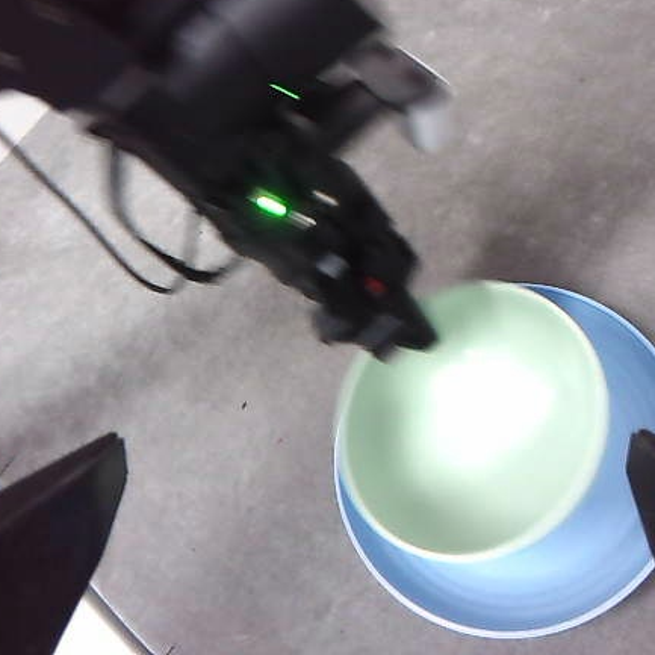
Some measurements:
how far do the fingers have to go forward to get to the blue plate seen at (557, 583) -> 17.0cm ahead.
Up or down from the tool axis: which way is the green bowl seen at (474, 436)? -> Go down.
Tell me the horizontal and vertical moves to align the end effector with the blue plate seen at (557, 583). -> Adjust 9.2cm to the right and 19.6cm down.
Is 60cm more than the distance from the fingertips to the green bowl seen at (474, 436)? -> Yes
